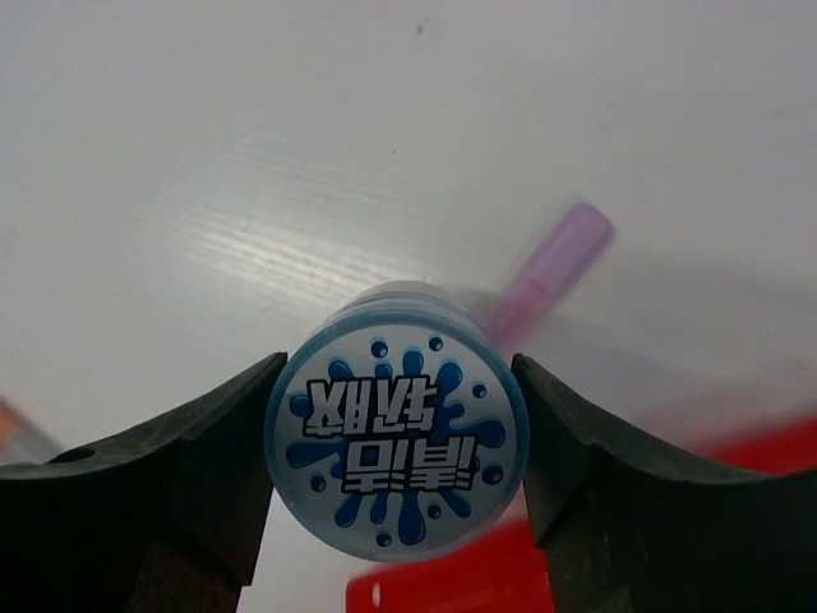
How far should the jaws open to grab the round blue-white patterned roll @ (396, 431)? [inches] 2.3
